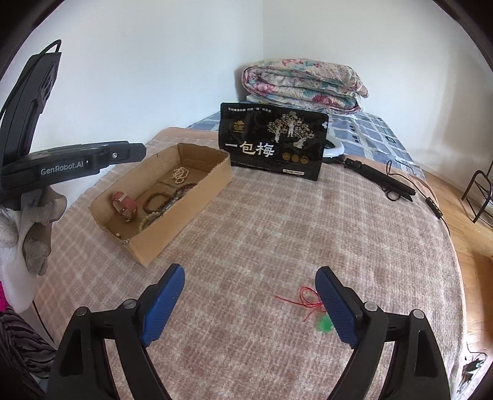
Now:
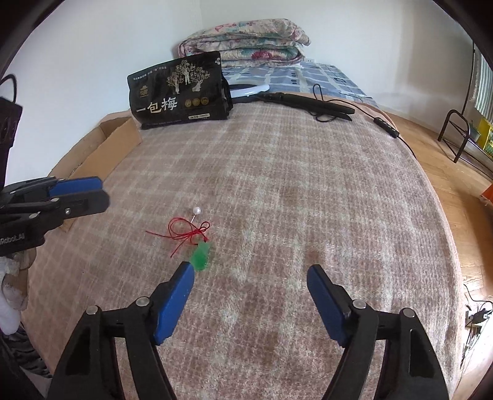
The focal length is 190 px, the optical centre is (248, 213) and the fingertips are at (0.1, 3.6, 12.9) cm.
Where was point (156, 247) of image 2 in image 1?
[286, 311]
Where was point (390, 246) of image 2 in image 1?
[430, 313]
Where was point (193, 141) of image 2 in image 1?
[295, 201]
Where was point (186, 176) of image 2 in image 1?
[301, 243]
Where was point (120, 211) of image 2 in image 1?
[234, 267]
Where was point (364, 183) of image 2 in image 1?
[421, 266]
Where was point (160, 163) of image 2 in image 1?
[267, 219]
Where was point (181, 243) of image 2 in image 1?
[312, 310]
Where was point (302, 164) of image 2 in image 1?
[386, 248]
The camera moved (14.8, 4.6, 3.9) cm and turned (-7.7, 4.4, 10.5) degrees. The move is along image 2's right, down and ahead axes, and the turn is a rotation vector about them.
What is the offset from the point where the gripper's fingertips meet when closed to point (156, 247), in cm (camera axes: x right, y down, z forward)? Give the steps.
Same point in image 1: (286, 311)
Lens distortion: too large to triangulate
Depth by eye ≈ 18.5 cm
Right of the camera ≈ -9.8 cm
Down from the camera ≈ 3.6 cm
Offset = (right, down, depth) - fingertips = (-9.8, 3.6, 18.5) - (0.1, 3.6, 12.9) = (-9.9, 0.0, 5.6) cm
Between the fingers? no
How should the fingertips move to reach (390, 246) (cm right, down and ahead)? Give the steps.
Same point in image 1: (430, 313)
Lens distortion: too large to triangulate
Depth by eye ≈ 15.9 cm
Right of the camera ≈ 15.2 cm
Down from the camera ≈ 3.5 cm
Offset = (right, down, depth) - fingertips = (15.2, 3.5, 15.9) - (0.1, 3.6, 12.9) = (15.1, -0.1, 3.0) cm
Between the fingers? no
